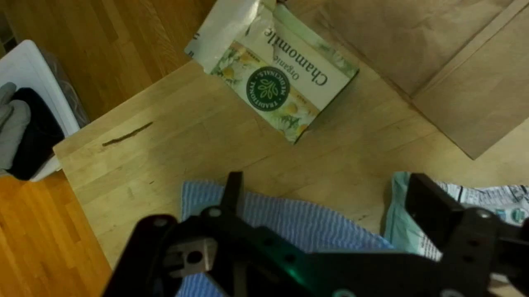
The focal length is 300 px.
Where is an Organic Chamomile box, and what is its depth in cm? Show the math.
Pixel: (254, 46)
Opposite edges: (238, 94), (300, 21)
Size in pixels = sqrt((300 - 238)^2 + (94 - 21)^2) = 96 px
True size: about 6.5 cm
Depth = focal length * true size / size in pixels = 300 * 6.5 / 96 = 20.3 cm
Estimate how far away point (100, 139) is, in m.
0.393
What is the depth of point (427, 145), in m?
0.294
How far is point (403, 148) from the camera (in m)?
0.300
